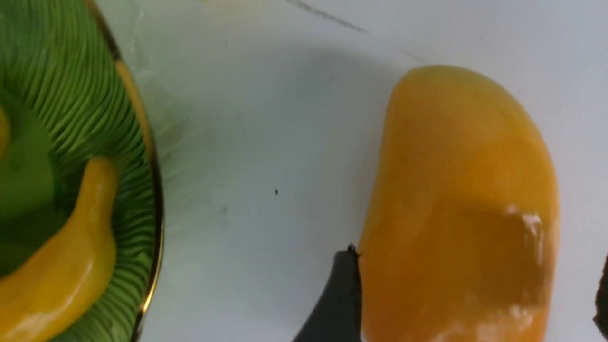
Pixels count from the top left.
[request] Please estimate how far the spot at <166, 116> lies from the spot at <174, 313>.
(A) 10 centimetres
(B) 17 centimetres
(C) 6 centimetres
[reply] (A)
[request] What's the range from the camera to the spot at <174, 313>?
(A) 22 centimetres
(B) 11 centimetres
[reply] (A)
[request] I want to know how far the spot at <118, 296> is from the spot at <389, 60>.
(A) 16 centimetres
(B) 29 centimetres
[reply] (A)
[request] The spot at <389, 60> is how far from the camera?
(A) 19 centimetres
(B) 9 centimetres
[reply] (A)
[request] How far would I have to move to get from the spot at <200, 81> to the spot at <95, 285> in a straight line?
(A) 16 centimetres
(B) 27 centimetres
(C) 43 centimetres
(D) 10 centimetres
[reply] (D)
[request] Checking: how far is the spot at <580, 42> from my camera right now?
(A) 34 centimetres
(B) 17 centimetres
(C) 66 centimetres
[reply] (B)
